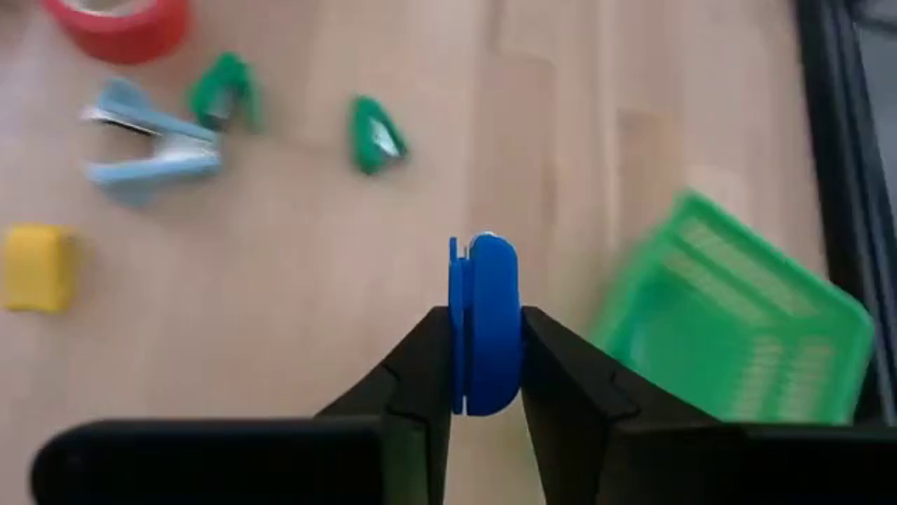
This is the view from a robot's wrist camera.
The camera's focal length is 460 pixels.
Question: How far do you have to raise or lower the gripper, in its own frame, to point straight at the light-blue stapler remover (cm)? Format: JSON Use signs: + is down.
Answer: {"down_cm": -2.1}

Question: distance left right from fingers to the light-blue stapler remover (cm)? Format: JSON Use signs: + is right.
Answer: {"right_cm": -13.5}

Question: How deep is the light-blue stapler remover relative to the fingertips, in the gripper's pointing direction (cm)? Format: JSON
Answer: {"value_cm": 12.2}

